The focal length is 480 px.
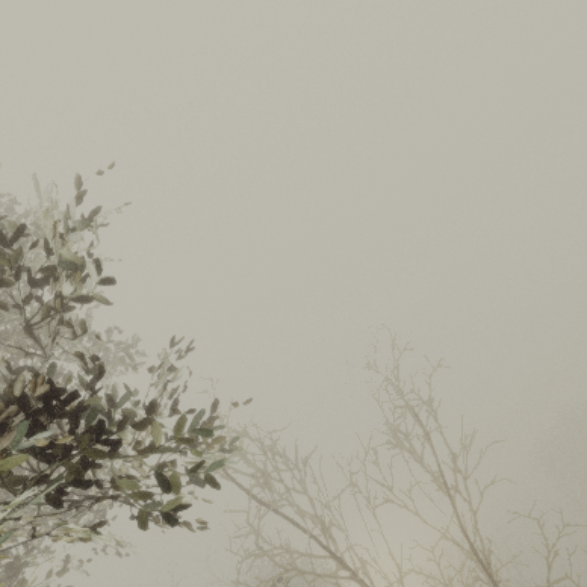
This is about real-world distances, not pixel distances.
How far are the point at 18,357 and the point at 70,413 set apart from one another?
5321mm

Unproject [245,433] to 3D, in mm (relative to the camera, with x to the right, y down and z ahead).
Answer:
(-799, 2556, 8583)

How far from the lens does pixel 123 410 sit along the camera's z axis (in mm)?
4370

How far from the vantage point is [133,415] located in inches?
173

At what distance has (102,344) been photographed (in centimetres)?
908

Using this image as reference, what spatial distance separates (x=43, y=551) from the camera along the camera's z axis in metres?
8.40

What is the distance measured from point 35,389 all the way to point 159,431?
32.3 inches

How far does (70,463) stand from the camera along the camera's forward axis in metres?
2.86

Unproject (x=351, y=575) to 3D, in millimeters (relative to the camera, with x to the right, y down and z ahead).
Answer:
(1036, 4968, 7934)

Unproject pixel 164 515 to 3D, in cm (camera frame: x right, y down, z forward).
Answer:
(-80, 142, 305)

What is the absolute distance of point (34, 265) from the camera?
768 cm
